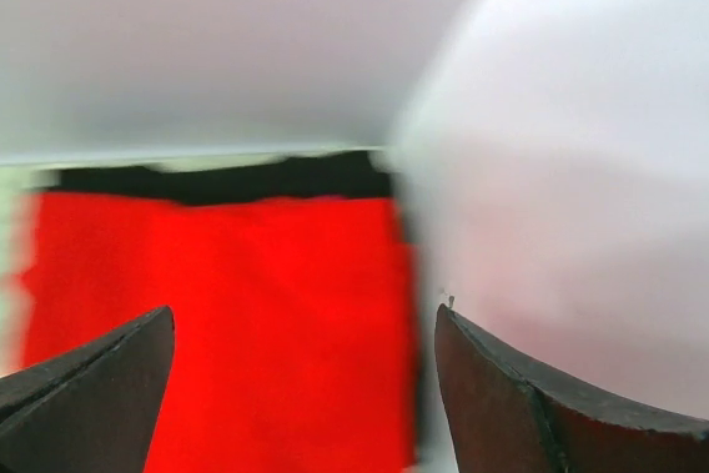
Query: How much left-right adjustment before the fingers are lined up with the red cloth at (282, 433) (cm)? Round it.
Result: left by 2
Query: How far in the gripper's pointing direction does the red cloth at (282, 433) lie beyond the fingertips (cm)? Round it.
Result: 4
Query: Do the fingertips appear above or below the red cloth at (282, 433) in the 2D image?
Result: above
